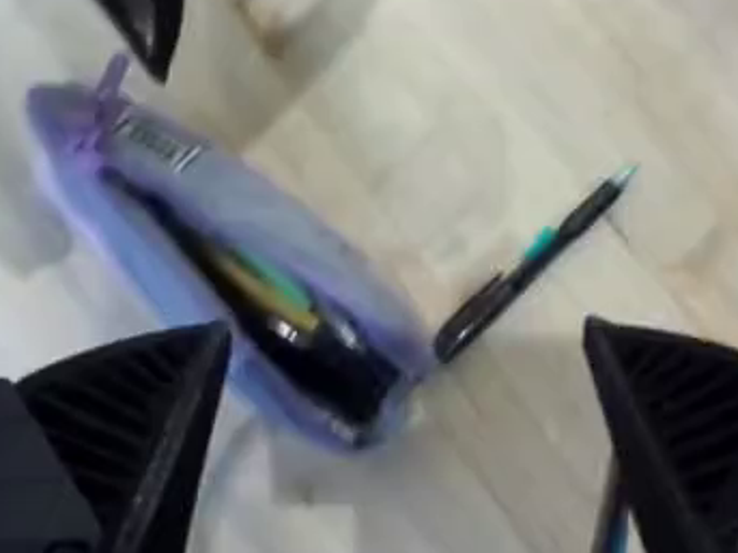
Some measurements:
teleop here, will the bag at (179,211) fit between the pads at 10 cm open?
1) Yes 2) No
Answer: 1
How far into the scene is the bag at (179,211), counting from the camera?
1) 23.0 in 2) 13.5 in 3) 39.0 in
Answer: 2
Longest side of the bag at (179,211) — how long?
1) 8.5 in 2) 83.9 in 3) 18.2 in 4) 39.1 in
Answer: 1
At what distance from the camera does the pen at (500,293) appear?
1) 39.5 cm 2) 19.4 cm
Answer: 1
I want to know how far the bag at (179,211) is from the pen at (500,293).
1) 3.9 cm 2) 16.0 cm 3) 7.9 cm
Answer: 2
